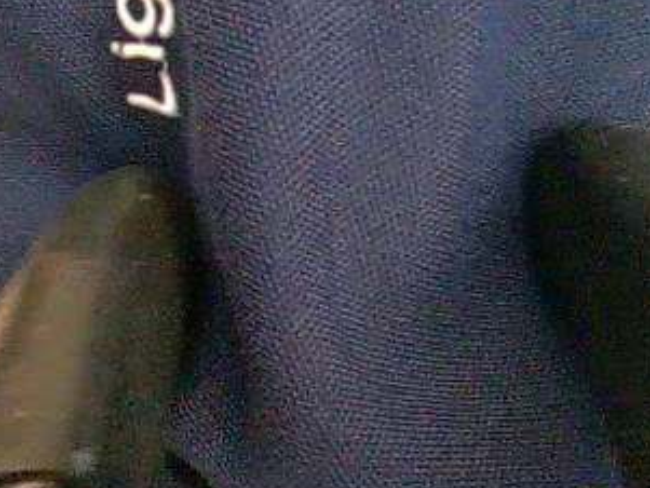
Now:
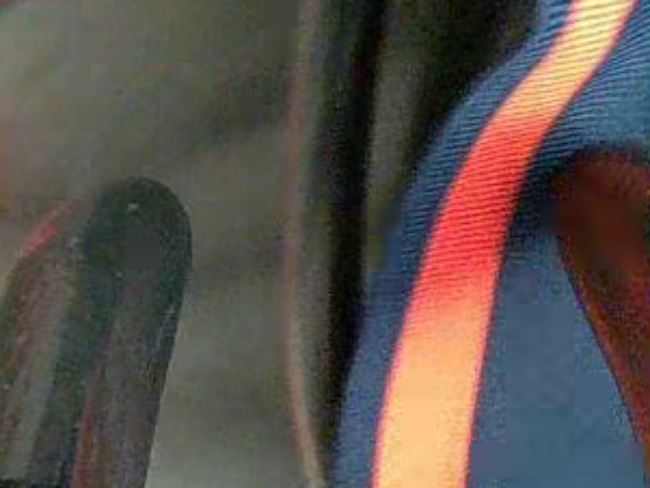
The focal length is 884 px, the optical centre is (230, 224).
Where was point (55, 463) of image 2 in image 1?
on the gripper
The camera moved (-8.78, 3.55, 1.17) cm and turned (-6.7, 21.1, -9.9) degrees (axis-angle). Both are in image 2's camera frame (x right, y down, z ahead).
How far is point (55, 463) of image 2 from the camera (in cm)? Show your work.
Same point in image 1: it moves with the camera, so can't triangulate
Depth by eye ~ 6.0 cm
